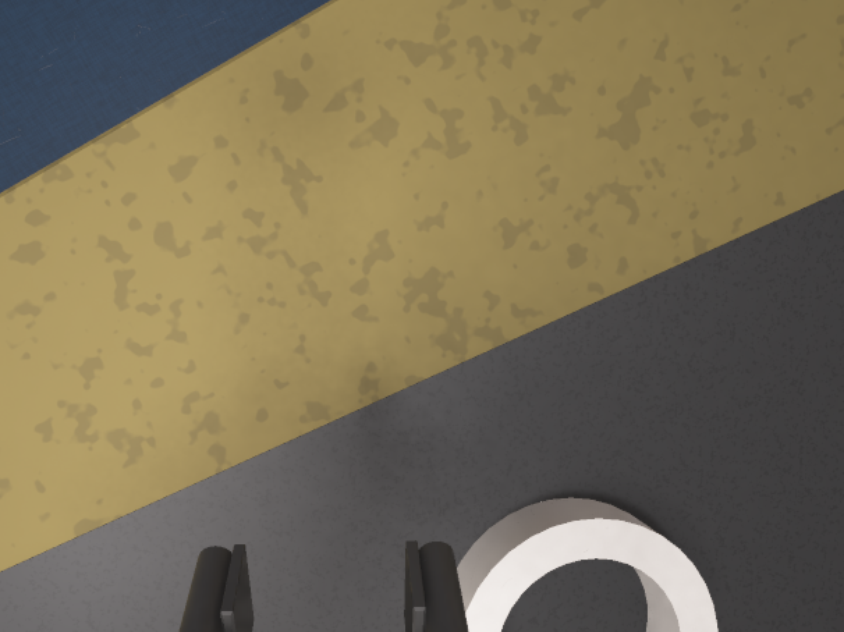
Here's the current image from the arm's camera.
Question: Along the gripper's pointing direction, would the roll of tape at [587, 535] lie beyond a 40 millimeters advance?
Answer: Yep

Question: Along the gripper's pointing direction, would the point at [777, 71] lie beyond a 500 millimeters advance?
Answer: Nope

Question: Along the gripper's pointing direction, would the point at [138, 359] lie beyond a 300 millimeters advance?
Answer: Nope

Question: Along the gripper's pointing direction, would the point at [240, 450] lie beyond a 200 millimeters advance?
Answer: Nope

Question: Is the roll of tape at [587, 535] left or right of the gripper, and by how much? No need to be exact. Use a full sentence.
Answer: Lining my fingers up with the roll of tape at [587, 535] takes a sideways move of 97 millimeters to the right.

